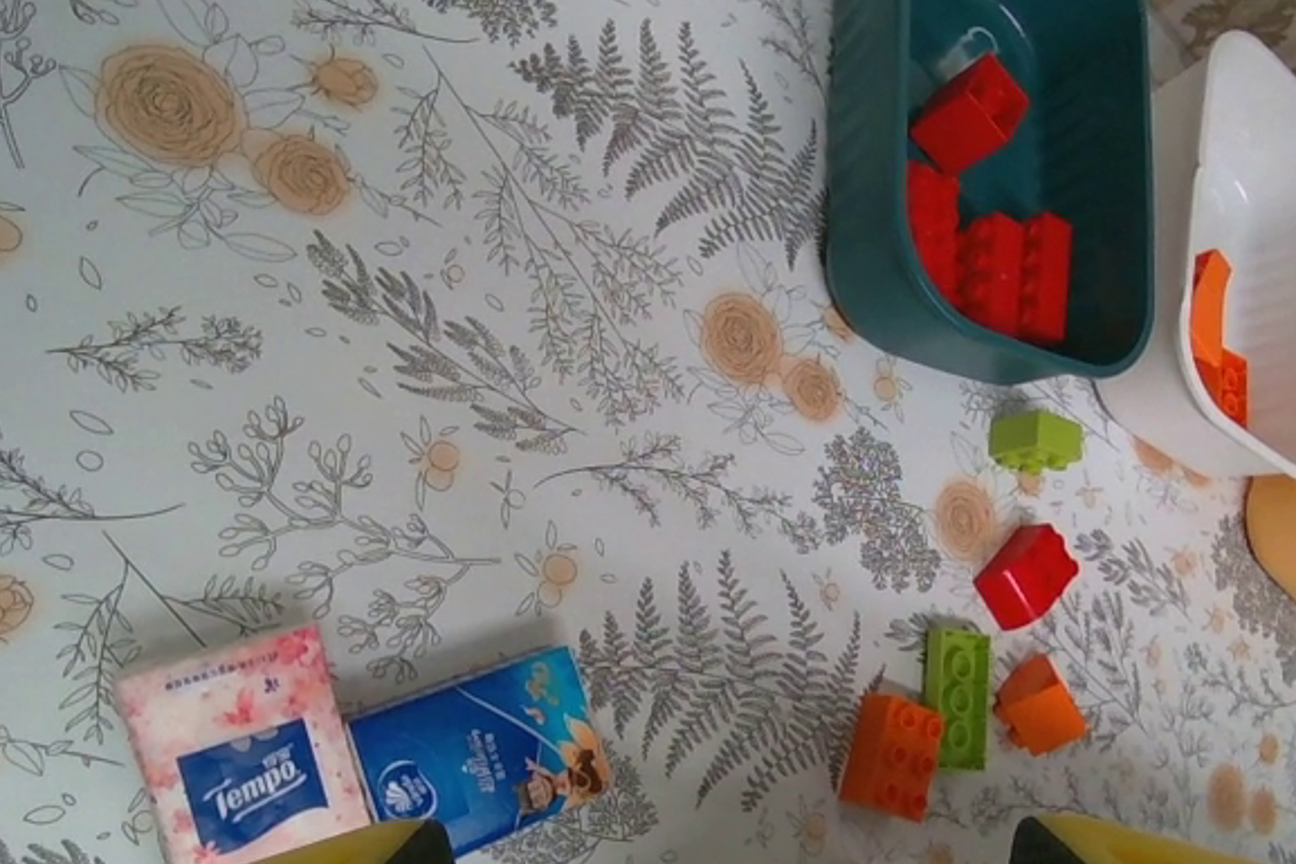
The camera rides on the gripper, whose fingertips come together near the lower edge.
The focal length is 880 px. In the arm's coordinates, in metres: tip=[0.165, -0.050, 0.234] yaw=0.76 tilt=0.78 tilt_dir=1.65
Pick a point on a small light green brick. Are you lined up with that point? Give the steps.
Small light green brick: pixel (1029, 440)
Spot straight below the gripper: (381, 728)
Offset right in the image ≈ 0.294 m
Offset up in the image ≈ 0.119 m
Image right, in the arm's axes = (cos(yaw), sin(yaw)) = (cos(0.76), sin(0.76)) = (0.725, 0.689)
Image up, in the arm's axes = (-sin(yaw), cos(yaw)) = (-0.689, 0.725)
Move = offset right × image right + offset up × image up = 0.294 × (0.725, 0.689) + 0.119 × (-0.689, 0.725) = (0.131, 0.289) m
New position = tip + move = (0.165, -0.050) + (0.131, 0.289) = (0.296, 0.239) m
Distance to move = √(0.131² + 0.289²) = 0.317 m
Lined up (within 0.02 m)? 0.317 ≥ 0.02, so no
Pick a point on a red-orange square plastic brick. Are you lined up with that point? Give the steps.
Red-orange square plastic brick: pixel (890, 773)
Spot straight below the gripper: (381, 728)
Offset right in the image ≈ 0.205 m
Offset up in the image ≈ -0.031 m
Image right, in the arm's axes = (cos(yaw), sin(yaw)) = (cos(0.76), sin(0.76)) = (0.725, 0.689)
Image up, in the arm's axes = (-sin(yaw), cos(yaw)) = (-0.689, 0.725)
Move = offset right × image right + offset up × image up = 0.205 × (0.725, 0.689) + (-0.031) × (-0.689, 0.725) = (0.170, 0.119) m
New position = tip + move = (0.165, -0.050) + (0.170, 0.119) = (0.335, 0.069) m
Distance to move = √(0.170² + 0.119²) = 0.208 m
Lined up (within 0.02 m)? 0.208 ≥ 0.02, so no
